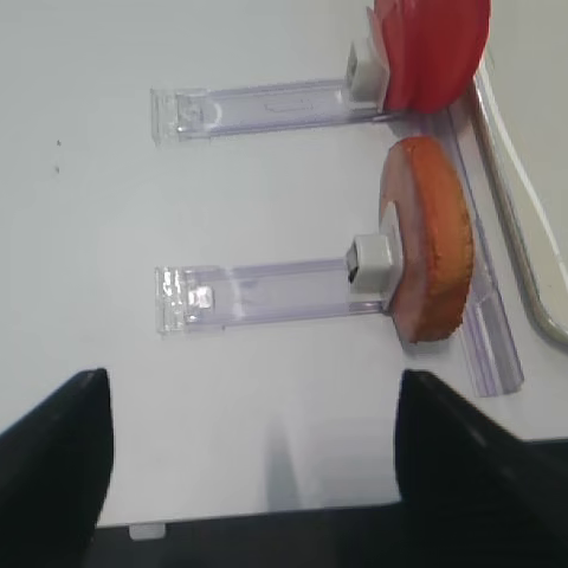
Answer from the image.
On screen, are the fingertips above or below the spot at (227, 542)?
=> Above.
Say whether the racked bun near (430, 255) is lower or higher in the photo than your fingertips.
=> Higher.
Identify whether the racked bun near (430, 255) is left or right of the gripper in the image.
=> Right.
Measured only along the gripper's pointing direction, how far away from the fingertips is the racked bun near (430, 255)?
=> 0.115 metres.
